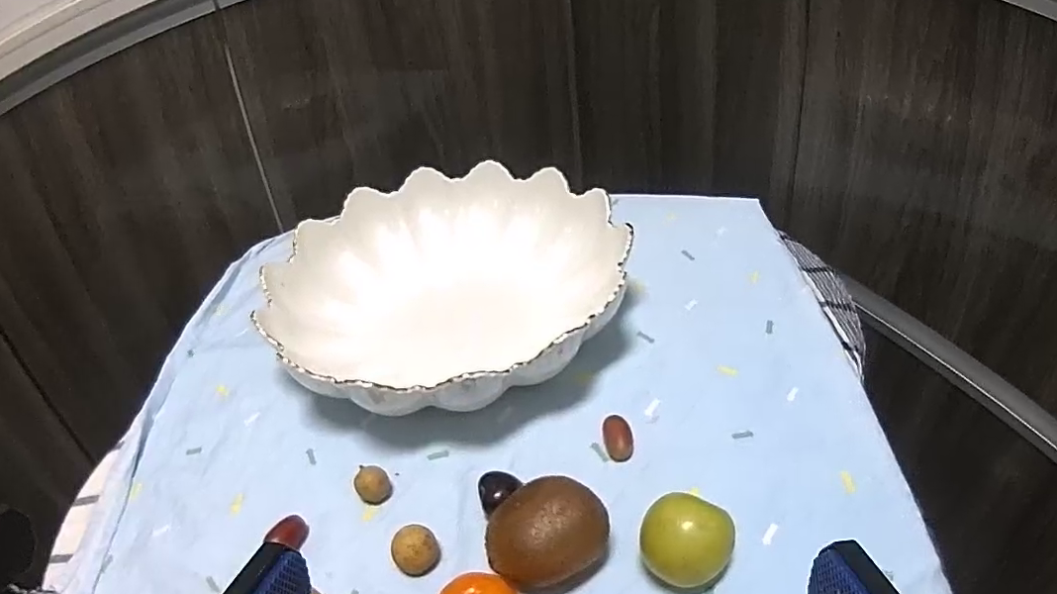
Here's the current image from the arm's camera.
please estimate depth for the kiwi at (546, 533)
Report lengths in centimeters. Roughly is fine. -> 28 centimetres
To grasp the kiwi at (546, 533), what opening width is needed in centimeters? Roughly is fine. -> 6 centimetres
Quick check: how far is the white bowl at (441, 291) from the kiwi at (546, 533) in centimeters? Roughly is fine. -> 28 centimetres
